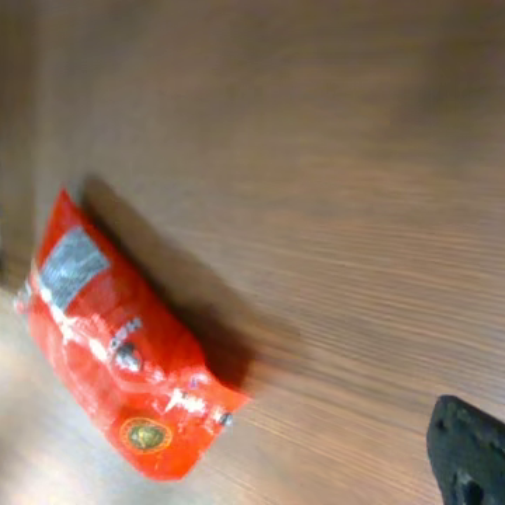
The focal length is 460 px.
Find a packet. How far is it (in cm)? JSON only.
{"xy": [124, 355], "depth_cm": 24.0}
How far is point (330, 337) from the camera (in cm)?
20.2
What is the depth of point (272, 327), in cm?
22.0
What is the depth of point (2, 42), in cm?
29.8
